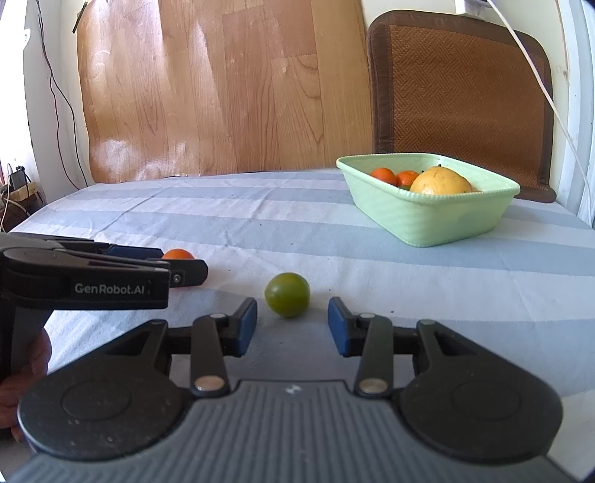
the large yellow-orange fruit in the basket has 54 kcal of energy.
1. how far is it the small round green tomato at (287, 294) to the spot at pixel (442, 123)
43.4 centimetres
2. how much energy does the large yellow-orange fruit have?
54 kcal
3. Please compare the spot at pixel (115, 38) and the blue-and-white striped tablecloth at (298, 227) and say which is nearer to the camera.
The blue-and-white striped tablecloth at (298, 227)
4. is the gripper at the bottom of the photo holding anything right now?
no, its jaws are open and it isn't holding anything.
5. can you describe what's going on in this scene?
a black gripper is reaching over a table covered with a striped cloth, with a small round fruit sitting just ahead of its open jaws. a second gripper branded genrobot.ai comes in from the left near another small fruit, with a hand visible behind it. further back there's a plastic basket with some fruit in it, and a wood-look panel and a brown chair back stand behind the table.
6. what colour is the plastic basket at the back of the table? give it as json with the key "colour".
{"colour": "pale green"}
